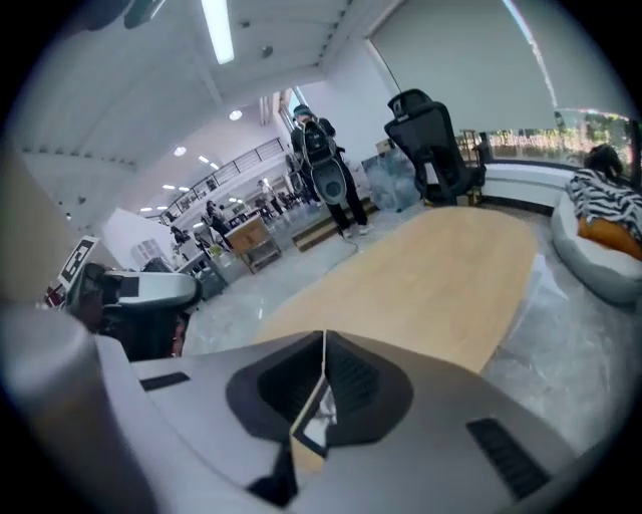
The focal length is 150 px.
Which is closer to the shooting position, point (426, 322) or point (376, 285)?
point (426, 322)

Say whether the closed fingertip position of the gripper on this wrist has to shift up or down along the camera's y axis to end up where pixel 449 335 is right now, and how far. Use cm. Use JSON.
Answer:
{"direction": "down", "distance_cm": 8.3}

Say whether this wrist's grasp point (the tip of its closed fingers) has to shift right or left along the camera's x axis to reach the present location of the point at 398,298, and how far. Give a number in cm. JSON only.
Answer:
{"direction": "right", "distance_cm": 17.7}

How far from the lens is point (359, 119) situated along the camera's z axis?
1.844 metres

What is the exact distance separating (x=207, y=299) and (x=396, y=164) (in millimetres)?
3473

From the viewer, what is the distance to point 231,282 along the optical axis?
7.661 feet

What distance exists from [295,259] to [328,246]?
473mm

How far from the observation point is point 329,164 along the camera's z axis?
1.327 m

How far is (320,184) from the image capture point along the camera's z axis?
1400 millimetres

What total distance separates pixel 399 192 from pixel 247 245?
7.070ft

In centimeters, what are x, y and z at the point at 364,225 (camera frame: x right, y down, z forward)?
(44.3, -39.1, 168.7)

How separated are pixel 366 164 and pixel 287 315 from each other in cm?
202.4

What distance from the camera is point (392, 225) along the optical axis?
158.1 centimetres

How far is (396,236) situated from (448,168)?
762mm

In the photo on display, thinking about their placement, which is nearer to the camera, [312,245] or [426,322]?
[426,322]

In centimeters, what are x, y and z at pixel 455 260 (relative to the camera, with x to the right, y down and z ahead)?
(34.2, 0.3, 32.8)

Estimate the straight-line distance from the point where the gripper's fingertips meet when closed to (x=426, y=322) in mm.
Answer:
260

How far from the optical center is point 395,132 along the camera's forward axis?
2.646ft

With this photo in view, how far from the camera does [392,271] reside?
1.346 feet

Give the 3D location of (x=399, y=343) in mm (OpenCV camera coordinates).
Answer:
(137, 157, 246)

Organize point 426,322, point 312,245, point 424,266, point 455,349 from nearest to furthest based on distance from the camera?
point 455,349
point 426,322
point 424,266
point 312,245

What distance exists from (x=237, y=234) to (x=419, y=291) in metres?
2.219

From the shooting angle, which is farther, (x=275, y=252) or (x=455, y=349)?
(x=275, y=252)

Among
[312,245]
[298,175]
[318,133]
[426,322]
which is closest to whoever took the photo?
[426,322]

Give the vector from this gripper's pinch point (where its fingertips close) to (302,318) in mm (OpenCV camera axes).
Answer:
(-60, 117, 308)

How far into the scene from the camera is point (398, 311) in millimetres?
303

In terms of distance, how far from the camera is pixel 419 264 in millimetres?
382
